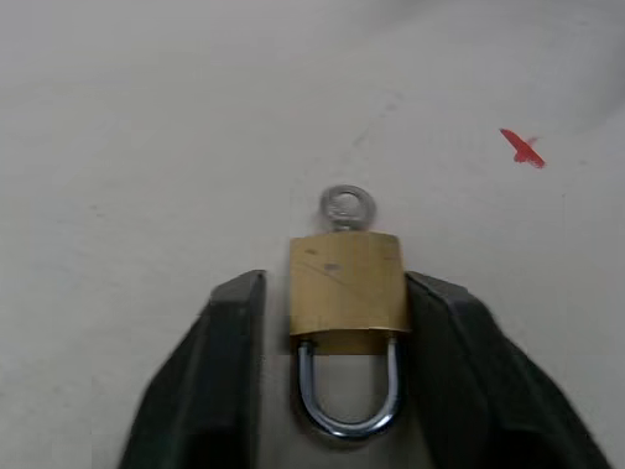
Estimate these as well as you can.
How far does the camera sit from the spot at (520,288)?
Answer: Looks like 10.4 cm.
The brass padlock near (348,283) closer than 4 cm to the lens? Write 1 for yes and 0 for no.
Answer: 0
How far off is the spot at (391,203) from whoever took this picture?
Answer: Maybe 11.6 cm.
